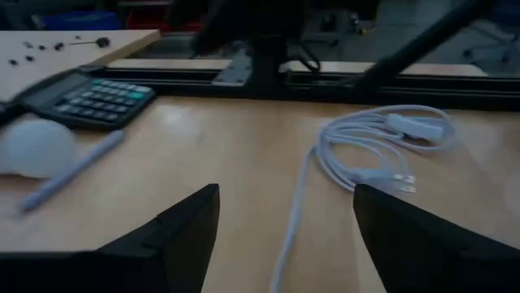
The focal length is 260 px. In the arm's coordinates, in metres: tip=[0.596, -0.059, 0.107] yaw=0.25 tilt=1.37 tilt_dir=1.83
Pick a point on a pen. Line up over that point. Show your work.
Pen: at (49, 188)
Spot straight below the gripper: below the picture
Offset right in the picture ≈ -0.218 m
Offset up in the picture ≈ 0.110 m
Picture right, in the arm's axes = (cos(yaw), sin(yaw)) = (cos(0.25), sin(0.25)) = (0.969, 0.247)
Picture up, in the arm's axes = (-sin(yaw), cos(yaw)) = (-0.247, 0.969)
Move = offset right * picture right + offset up * picture up = -0.218 * (0.969, 0.247) + 0.110 * (-0.247, 0.969) = (-0.238, 0.053) m
New position = tip + move = (0.596, -0.059) + (-0.238, 0.053) = (0.358, -0.006) m
Length of the move = sqrt((-0.238)^2 + 0.053^2) = 0.244 m
Already lined up (within 0.02 m)? 0.244 >= 0.02, so no
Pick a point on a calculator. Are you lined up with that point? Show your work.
Calculator: at (89, 102)
Spot straight below the gripper: below the picture
Offset right in the picture ≈ -0.256 m
Offset up in the picture ≈ 0.262 m
Picture right, in the arm's axes = (cos(yaw), sin(yaw)) = (cos(0.25), sin(0.25)) = (0.969, 0.247)
Picture up, in the arm's axes = (-sin(yaw), cos(yaw)) = (-0.247, 0.969)
Move = offset right * picture right + offset up * picture up = -0.256 * (0.969, 0.247) + 0.262 * (-0.247, 0.969) = (-0.313, 0.191) m
New position = tip + move = (0.596, -0.059) + (-0.313, 0.191) = (0.283, 0.132) m
Length of the move = sqrt((-0.313)^2 + 0.191^2) = 0.367 m
Lined up (within 0.02 m)? 0.367 >= 0.02, so no
